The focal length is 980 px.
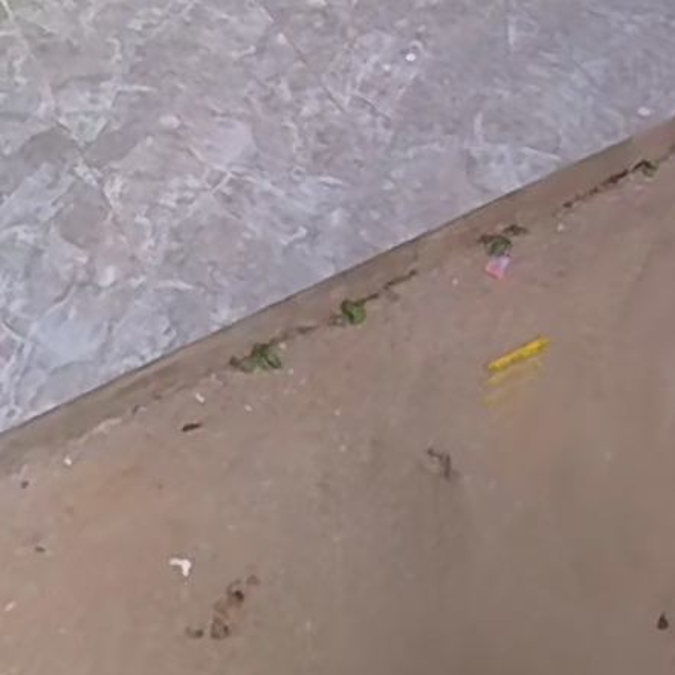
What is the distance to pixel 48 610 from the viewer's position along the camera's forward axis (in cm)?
133.9

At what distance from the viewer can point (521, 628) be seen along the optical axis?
4.387 ft

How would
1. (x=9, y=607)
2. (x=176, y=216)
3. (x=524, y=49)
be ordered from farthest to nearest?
(x=524, y=49) > (x=176, y=216) > (x=9, y=607)

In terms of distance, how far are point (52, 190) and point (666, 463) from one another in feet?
3.29

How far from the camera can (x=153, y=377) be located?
1.48 m

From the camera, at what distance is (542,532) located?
4.610ft

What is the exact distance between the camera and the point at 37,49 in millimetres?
1613

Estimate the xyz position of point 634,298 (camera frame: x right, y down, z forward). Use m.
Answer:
(0.487, -0.066, 1.616)

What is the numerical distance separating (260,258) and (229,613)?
487mm

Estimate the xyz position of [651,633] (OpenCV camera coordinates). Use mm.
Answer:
(404, 376, 1323)

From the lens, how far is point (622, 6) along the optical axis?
5.772 feet

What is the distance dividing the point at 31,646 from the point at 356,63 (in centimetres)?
101.8

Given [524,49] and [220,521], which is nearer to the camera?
[220,521]

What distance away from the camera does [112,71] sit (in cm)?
159.1

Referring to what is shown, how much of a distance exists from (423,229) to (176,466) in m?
0.50

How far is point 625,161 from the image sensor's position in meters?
1.69

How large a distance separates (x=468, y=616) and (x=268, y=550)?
279 millimetres

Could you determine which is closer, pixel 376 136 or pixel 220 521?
pixel 220 521

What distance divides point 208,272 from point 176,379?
0.17 m

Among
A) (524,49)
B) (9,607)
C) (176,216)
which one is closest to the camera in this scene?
(9,607)

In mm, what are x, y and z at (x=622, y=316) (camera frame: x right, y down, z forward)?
(458, -35, 1588)

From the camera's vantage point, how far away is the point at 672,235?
169.1 centimetres
